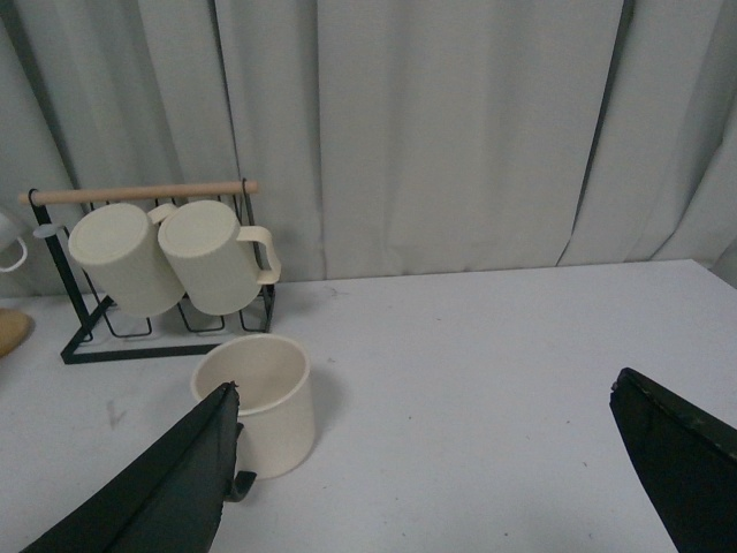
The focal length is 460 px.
**Still short of the cup @ (267, 365) after the jaws advance 50 centimeters straight ahead?**
Nope.

**side-to-side offset of the cup @ (267, 365) from fingertips
Answer in a sentence.**
To line the gripper up with the cup @ (267, 365), it needs to move 10.3 centimeters to the left.

